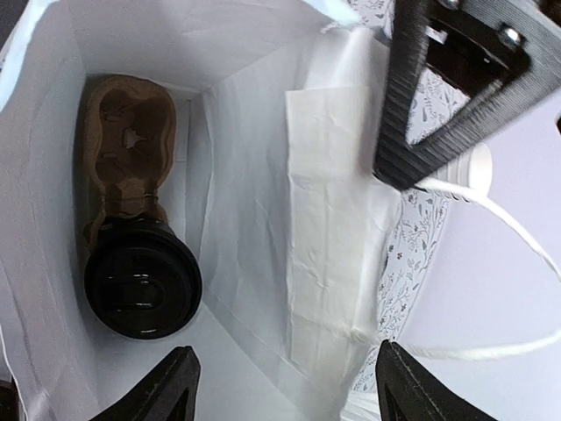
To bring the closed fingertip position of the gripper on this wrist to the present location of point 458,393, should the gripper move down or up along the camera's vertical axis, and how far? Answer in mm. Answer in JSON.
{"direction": "down", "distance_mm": 352}

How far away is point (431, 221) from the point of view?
2.014 ft

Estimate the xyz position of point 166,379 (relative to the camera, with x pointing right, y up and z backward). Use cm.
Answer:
(-3.4, -5.0, -7.3)

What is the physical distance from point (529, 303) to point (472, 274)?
0.15m

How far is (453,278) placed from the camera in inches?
23.86

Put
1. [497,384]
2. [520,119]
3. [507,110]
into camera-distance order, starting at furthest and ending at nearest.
[520,119] → [497,384] → [507,110]

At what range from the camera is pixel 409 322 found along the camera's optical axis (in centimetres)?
65.0

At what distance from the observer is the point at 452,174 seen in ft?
1.18

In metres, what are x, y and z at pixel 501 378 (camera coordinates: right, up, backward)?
(0.454, -0.351, -0.430)

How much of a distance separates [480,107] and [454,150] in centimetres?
1.6

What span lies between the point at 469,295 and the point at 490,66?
61.1 centimetres

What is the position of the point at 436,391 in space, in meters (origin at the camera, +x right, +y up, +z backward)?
(0.039, -0.047, -0.060)

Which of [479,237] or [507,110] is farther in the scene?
[479,237]

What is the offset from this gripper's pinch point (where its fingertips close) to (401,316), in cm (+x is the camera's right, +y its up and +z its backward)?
(27.2, -19.4, -52.6)

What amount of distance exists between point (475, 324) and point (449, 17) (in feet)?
2.19

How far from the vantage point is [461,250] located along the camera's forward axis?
613mm

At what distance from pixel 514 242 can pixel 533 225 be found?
5.9cm

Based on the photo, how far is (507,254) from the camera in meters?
0.52

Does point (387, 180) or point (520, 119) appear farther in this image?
point (520, 119)

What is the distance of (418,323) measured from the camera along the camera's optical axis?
2.083ft

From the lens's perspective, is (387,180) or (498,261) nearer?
(387,180)

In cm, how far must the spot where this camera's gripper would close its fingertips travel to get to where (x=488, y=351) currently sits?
63.3

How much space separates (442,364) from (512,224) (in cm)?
35.3

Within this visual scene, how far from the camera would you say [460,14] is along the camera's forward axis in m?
0.07

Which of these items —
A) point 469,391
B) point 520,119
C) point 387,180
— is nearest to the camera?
point 387,180

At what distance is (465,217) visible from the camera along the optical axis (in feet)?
2.07

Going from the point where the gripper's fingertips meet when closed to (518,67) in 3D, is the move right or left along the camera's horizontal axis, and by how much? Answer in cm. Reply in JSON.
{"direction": "right", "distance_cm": 6.9}
